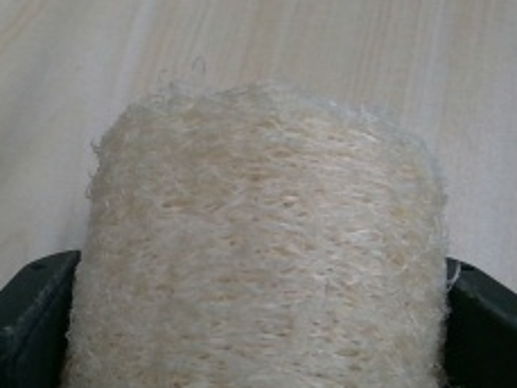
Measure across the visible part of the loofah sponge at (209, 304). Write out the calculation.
Real span ≈ 5.6 cm
Edge pixels: (75, 304), (443, 304)
Apparent span = 443 − 75 = 368 px
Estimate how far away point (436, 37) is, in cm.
14.8
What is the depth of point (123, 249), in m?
0.07
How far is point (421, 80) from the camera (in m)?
0.14
